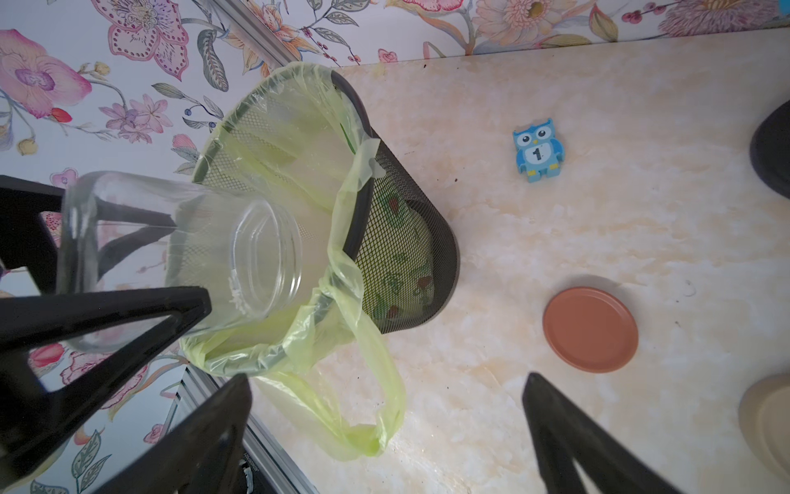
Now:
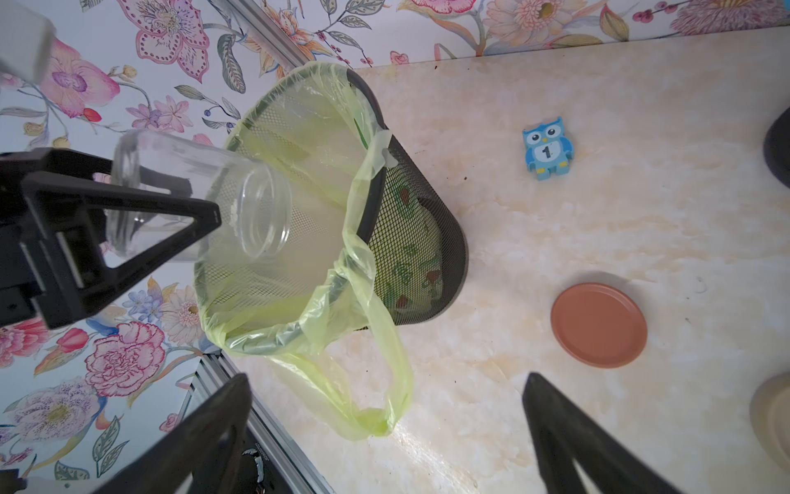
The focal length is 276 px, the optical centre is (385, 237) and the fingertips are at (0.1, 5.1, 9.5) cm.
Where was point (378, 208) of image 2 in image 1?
[366, 220]
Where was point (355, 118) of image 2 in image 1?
[341, 122]
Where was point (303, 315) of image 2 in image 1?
[286, 338]
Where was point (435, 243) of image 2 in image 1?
[425, 249]
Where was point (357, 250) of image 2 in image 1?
[343, 268]
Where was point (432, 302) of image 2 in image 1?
[424, 308]
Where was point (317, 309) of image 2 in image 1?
[301, 331]
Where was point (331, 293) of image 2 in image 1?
[316, 314]
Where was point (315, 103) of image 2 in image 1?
[299, 105]
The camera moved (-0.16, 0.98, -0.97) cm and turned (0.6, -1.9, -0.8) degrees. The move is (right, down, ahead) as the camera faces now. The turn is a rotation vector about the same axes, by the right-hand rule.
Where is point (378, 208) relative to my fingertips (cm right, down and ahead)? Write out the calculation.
Match in image 1: (366, 220)
Lens distortion: small
With the camera's turn undone = (366, 220) rotated by (-0.6, 1.9, 0.8) degrees = (375, 223)
Shift in y = 223 - 208 = 15 px
Pixels from centre = 223 - 237 = -14 px
Depth = (focal length × move down - pixels from centre × move ahead) / shift = (276 × 0.98 - (-14) × (-0.97)) / 15 = (270.48 - 13.58) / 15 = 256.9 / 15 = 17.1 cm
Right of the camera = (x - centre x) × depth / focal length = (378 - 385) × 17.1 / 276 = -0.4 cm
Down from the camera = (y - centre y) × depth / focal length = (208 - 237) × 17.1 / 276 = -1.8 cm
Offset = (right, down, depth) - fingertips = (-0.4, -1.8, 17.1) - (0.1, 5.1, 9.5) = (-0.5, -6.9, 7.6) cm
Would closing now pinch that exact spot? no
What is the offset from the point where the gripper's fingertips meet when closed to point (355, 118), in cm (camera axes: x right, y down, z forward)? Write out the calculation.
Match in image 1: (341, 122)
Lens distortion: small
With the camera's turn undone = (341, 122) rotated by (-0.6, 1.9, 0.8) degrees = (352, 125)
Shift in y = 125 - 118 = 7 px, too small to triangulate
Depth ≈ 23.1 cm
Right of the camera ≈ -2.6 cm
Down from the camera ≈ -9.2 cm
Offset = (right, down, depth) - fingertips = (-2.6, -9.2, 23.1) - (0.1, 5.1, 9.5) = (-2.7, -14.3, 13.6) cm
Would closing now pinch that exact spot? no
